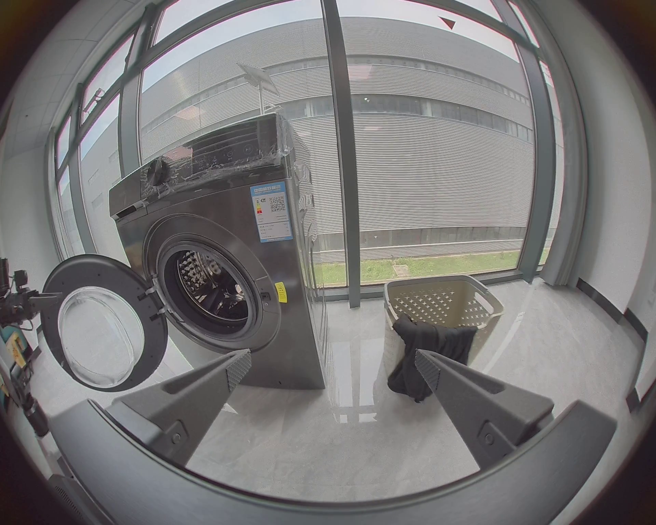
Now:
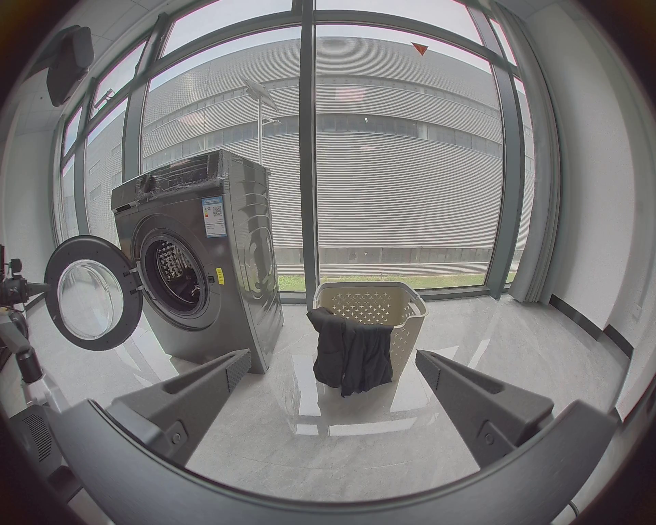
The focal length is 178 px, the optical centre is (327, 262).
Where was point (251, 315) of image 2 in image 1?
[314, 330]
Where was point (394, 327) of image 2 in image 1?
[477, 328]
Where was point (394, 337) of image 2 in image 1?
[475, 338]
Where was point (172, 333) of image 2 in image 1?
[210, 358]
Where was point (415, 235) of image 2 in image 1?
[457, 220]
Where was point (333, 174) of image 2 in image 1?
[374, 155]
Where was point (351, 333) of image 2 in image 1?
[442, 340]
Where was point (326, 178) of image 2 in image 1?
[366, 160]
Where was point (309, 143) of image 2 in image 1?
[349, 119]
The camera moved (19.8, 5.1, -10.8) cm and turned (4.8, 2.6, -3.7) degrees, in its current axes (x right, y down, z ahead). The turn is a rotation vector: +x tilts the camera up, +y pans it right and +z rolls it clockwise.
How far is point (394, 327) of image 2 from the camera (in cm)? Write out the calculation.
Match in image 1: (477, 328)
Lens distortion: too large to triangulate
Estimated depth ≈ 50.8 cm
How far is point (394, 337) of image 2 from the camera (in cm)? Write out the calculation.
Match in image 1: (475, 338)
Lens distortion: too large to triangulate
Estimated depth ≈ 51.9 cm
